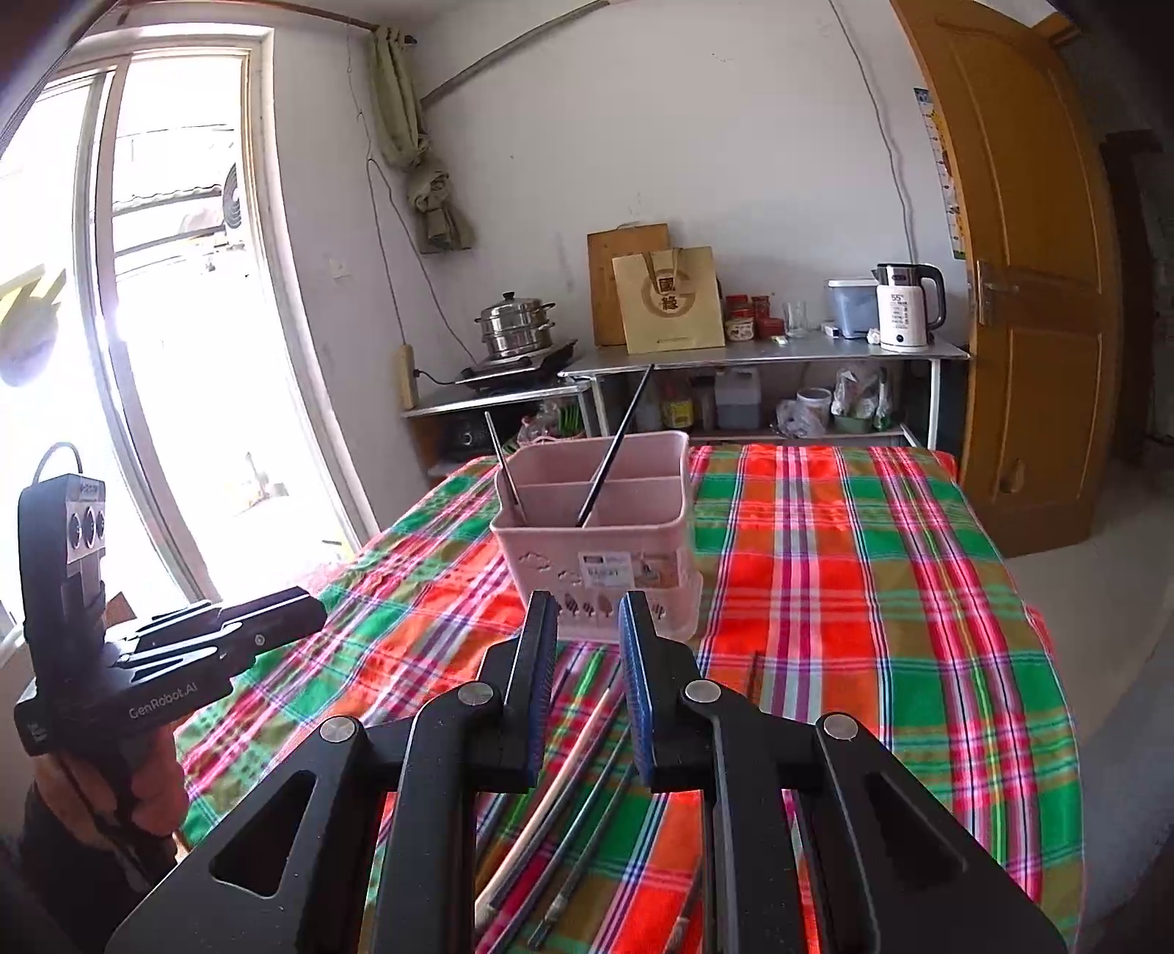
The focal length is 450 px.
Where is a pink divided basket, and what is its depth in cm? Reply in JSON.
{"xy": [633, 541], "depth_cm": 30.5}
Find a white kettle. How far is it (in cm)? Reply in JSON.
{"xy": [902, 303], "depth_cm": 87.3}
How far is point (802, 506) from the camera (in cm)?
46.6
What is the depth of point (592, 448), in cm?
38.6
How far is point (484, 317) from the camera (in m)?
1.457
